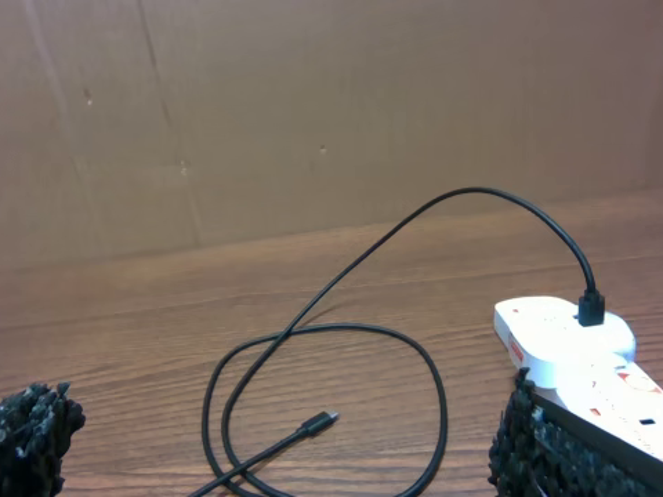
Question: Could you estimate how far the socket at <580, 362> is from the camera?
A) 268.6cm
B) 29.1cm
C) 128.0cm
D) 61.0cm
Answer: B) 29.1cm

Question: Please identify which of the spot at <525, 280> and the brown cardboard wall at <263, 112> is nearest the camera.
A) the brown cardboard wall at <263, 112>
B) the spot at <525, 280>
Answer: B) the spot at <525, 280>

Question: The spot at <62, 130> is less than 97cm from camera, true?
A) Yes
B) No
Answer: A) Yes

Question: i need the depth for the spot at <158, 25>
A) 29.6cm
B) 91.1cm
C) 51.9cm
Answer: C) 51.9cm

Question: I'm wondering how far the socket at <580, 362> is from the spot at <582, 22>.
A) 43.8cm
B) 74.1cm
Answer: A) 43.8cm

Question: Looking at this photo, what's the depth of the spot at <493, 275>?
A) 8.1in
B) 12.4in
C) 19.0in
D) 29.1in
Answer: C) 19.0in

